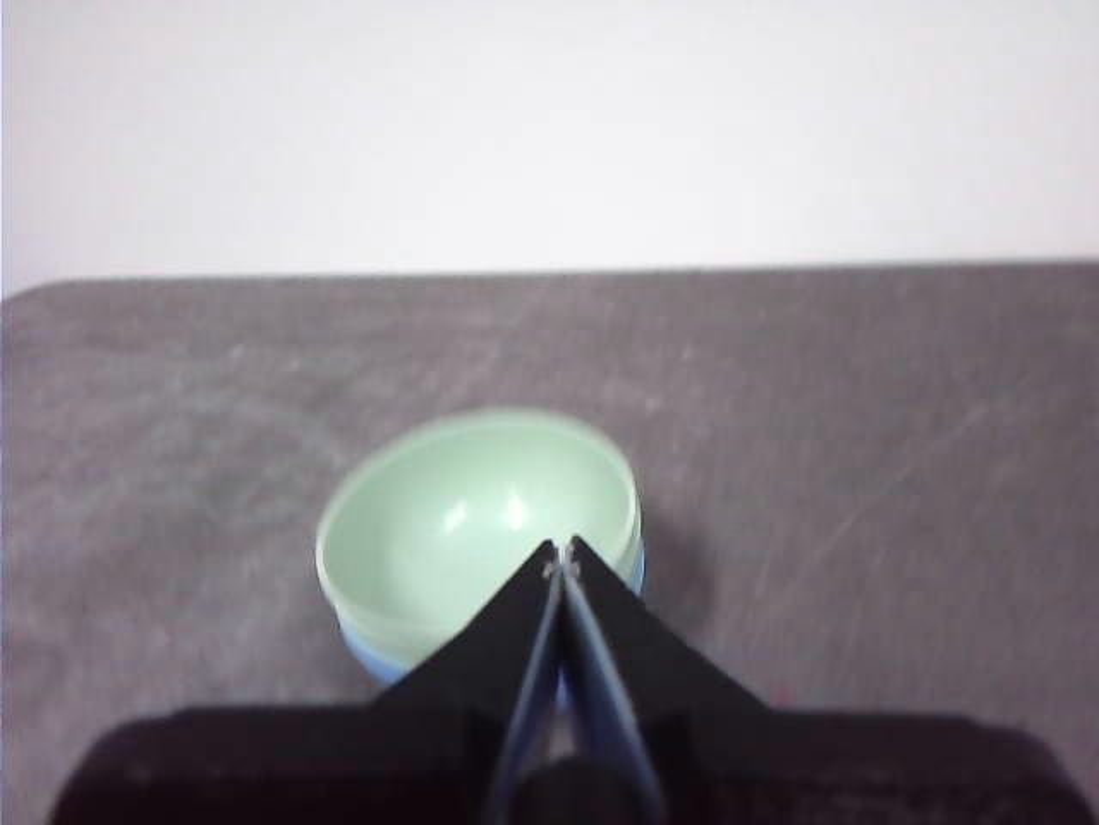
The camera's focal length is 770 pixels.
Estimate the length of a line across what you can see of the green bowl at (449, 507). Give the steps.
Physical size ≈ 13.6 cm
Edge pixels: (322, 583), (627, 462)
Size in pixels = sqrt((627 - 322)^2 + (583 - 462)^2) = 328 px
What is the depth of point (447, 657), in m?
0.09
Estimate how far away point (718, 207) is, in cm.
74.1
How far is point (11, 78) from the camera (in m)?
0.82
